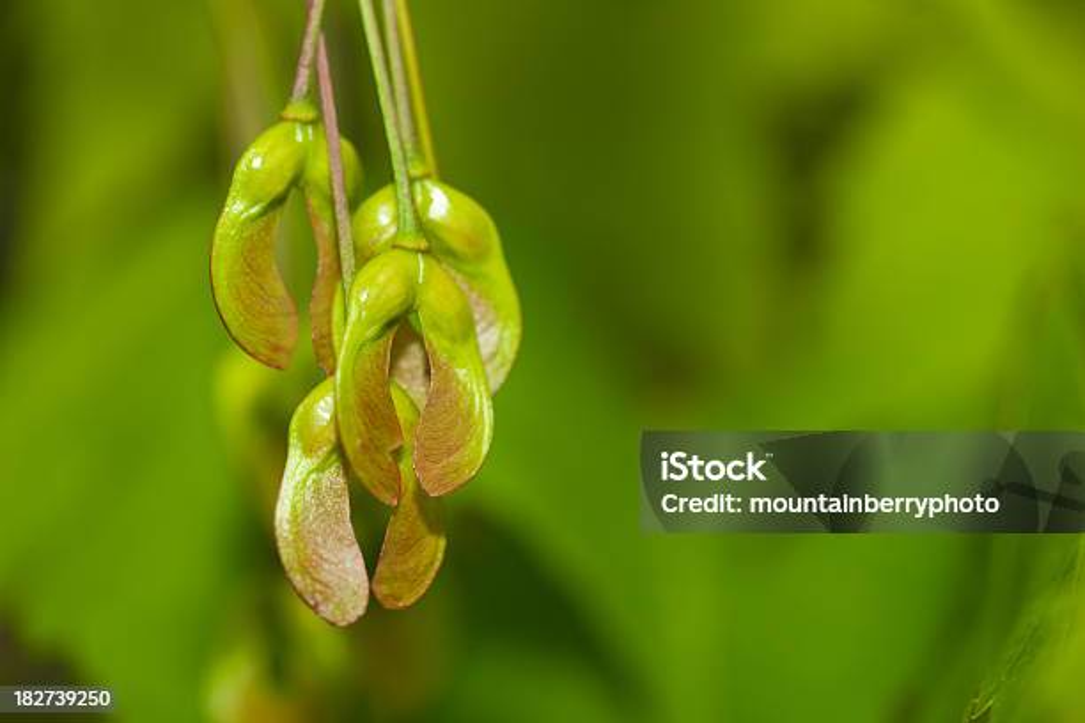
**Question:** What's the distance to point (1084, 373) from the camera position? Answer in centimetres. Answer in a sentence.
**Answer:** I'd say 23.3cm.

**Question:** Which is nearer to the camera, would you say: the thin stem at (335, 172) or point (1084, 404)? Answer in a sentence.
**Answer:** The thin stem at (335, 172) is closest.

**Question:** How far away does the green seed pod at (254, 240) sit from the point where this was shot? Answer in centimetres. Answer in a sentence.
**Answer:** That's 17.8cm.

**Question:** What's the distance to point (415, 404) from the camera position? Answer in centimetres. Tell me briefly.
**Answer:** Approximately 18.1cm.

